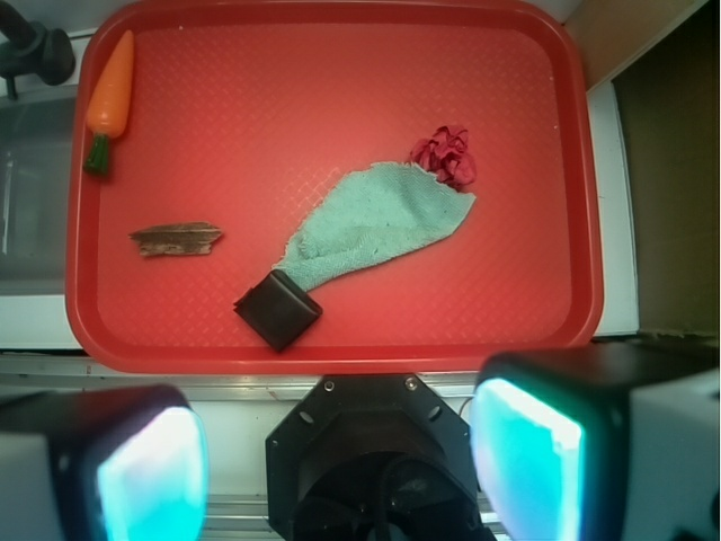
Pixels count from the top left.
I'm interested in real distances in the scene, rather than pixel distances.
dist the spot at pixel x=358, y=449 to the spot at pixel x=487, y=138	0.249 m
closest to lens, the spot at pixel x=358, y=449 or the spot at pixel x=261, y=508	the spot at pixel x=358, y=449
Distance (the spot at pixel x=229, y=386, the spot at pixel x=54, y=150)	0.247 m
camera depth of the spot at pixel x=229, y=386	0.278 m
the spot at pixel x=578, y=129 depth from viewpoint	0.286 m
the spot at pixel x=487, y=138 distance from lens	0.293 m
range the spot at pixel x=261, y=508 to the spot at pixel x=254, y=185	0.248 m
